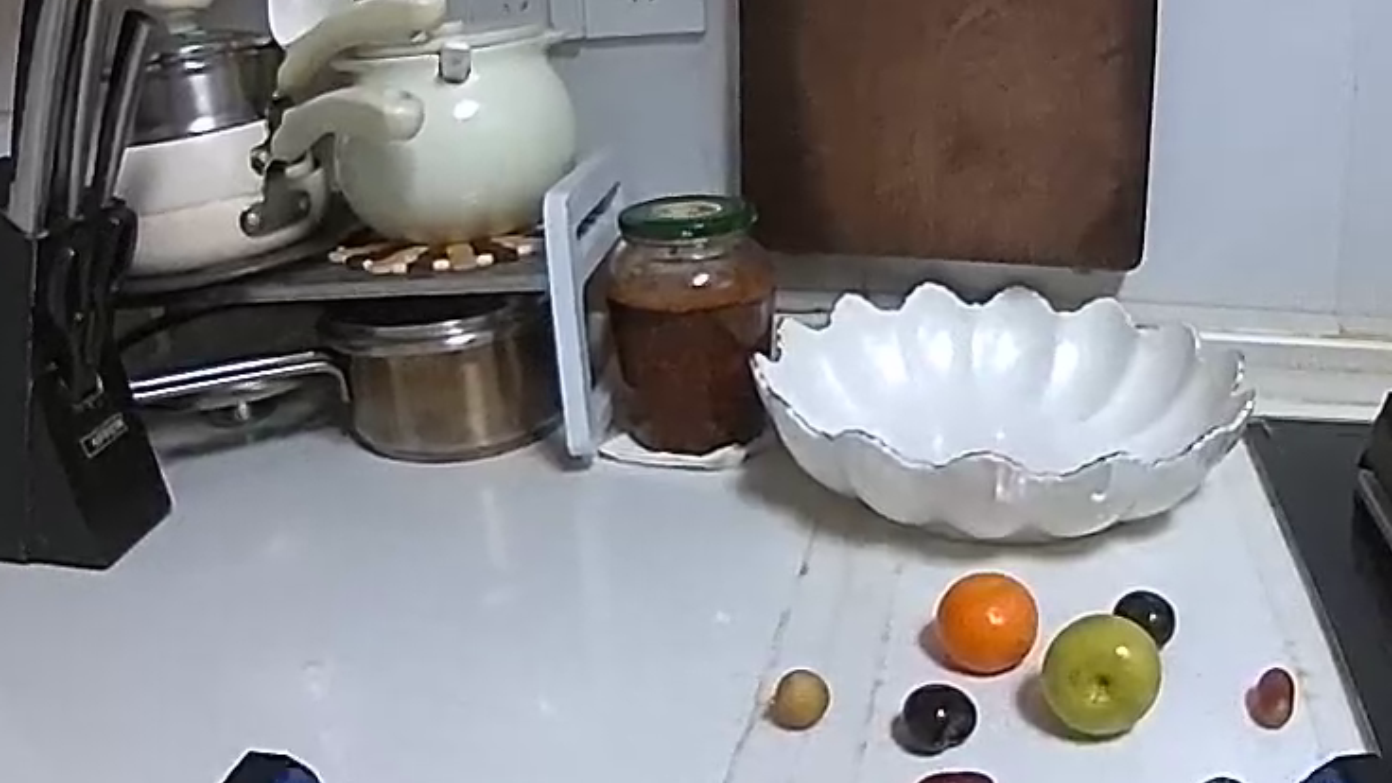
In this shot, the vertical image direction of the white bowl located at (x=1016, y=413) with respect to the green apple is up.
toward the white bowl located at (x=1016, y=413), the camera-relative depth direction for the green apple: farther
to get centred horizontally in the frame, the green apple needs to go left.
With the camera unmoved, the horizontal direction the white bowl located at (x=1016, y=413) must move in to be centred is left.
